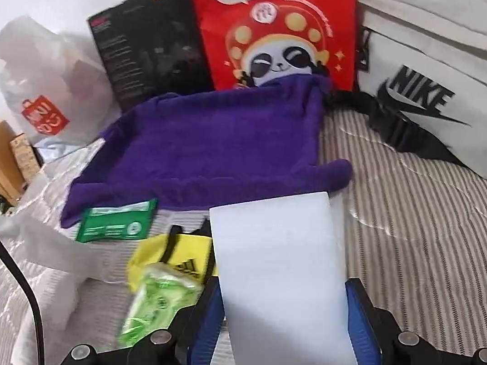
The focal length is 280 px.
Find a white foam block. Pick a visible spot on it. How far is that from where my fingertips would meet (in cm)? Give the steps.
Where the fingertips would meet: at (286, 290), depth ~ 12.9 cm
White foam block: at (280, 267), depth ~ 10.5 cm
Forward = object depth - fingertip depth = 10.5 - 12.9 = -2.4 cm
Right of the fingertips ~ -0.3 cm
Down from the fingertips ~ -1.6 cm
Straight-line distance = sqrt(forward**2 + right**2 + down**2) = sqrt((-2.4)**2 + (-0.3)**2 + (-1.6)**2) = 2.9 cm
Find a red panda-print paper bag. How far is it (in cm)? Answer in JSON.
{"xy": [275, 1], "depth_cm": 30.7}
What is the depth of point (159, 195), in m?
0.30
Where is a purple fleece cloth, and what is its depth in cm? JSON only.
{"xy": [202, 150], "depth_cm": 36.8}
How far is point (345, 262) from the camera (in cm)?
24.1
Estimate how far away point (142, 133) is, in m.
0.43
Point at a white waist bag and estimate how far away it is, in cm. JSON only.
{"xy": [457, 66], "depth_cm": 24.1}
